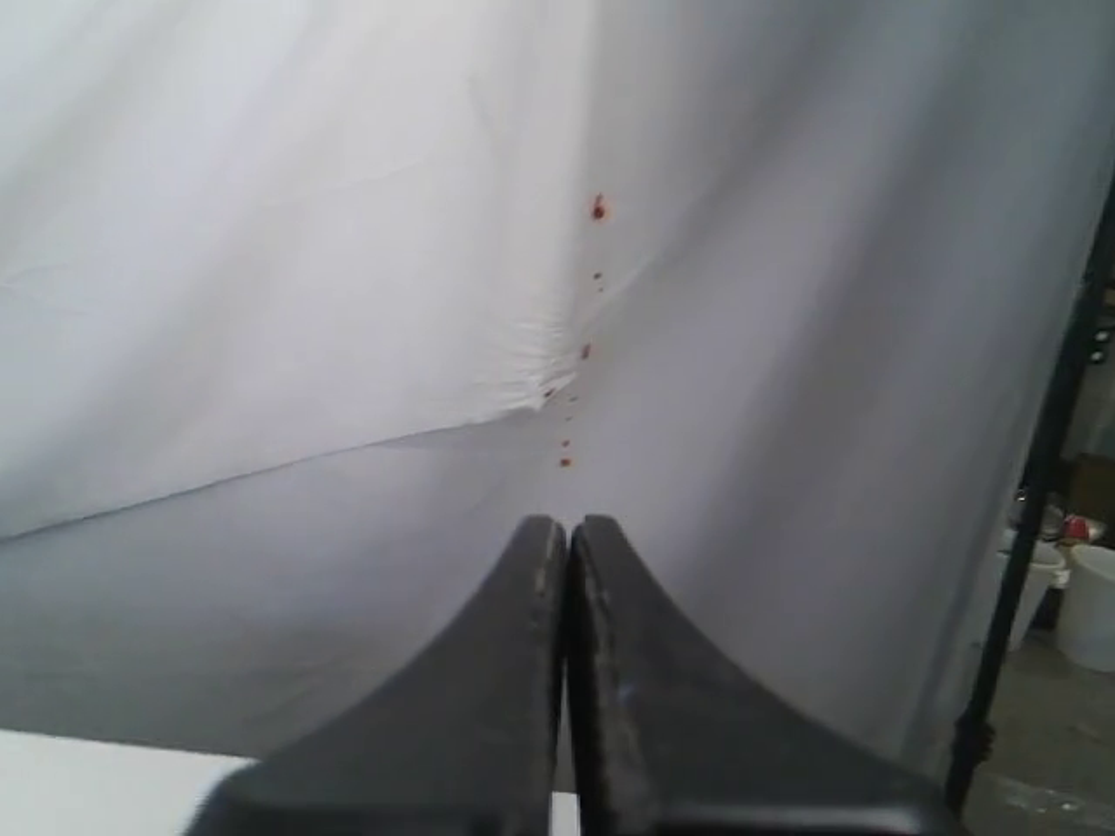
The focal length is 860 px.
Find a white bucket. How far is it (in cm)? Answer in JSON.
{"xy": [1086, 626], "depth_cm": 284.7}
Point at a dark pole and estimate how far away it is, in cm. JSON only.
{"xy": [973, 739], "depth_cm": 90.5}
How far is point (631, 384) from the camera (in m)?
0.869
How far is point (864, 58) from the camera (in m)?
0.800
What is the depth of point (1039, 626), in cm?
305.5
